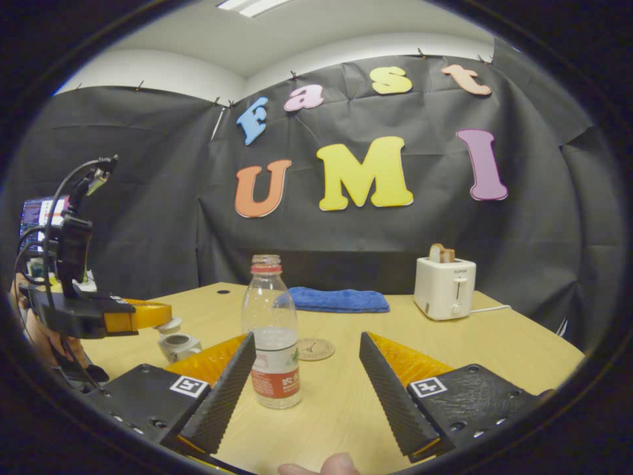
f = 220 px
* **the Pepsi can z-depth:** Not in view.
